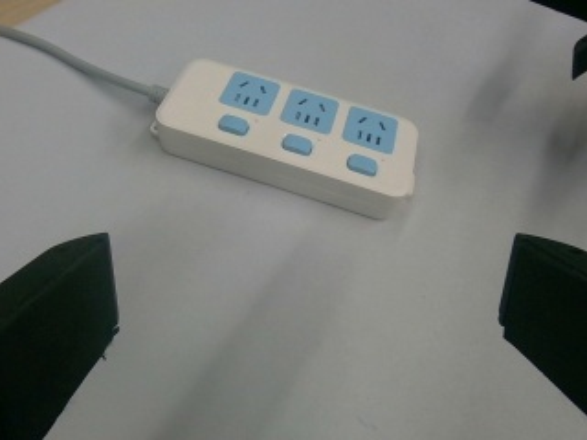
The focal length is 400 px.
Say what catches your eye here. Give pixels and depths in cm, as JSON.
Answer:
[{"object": "power strip", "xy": [287, 134], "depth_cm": 25.3}]

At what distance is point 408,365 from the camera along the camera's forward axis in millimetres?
222

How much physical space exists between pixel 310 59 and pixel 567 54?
257 millimetres

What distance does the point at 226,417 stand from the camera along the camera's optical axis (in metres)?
0.194

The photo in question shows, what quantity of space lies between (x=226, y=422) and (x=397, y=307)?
11.4 centimetres

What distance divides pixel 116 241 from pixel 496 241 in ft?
0.801

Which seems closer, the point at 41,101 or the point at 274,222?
the point at 274,222

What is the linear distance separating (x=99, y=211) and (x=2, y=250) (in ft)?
0.185

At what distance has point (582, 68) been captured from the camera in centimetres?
27.0

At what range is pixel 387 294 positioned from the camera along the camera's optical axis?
0.241m

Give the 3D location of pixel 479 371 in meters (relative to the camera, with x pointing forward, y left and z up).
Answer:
(0.226, -0.103, -0.084)

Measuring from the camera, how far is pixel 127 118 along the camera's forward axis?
0.278m

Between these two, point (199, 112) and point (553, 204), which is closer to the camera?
point (199, 112)

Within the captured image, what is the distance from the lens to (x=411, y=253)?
0.257m

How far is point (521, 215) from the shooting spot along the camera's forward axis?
0.287m

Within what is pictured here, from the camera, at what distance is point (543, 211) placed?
0.292 meters

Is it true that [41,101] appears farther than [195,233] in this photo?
Yes

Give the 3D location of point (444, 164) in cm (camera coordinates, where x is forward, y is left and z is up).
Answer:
(30.1, -11.2, 4.1)
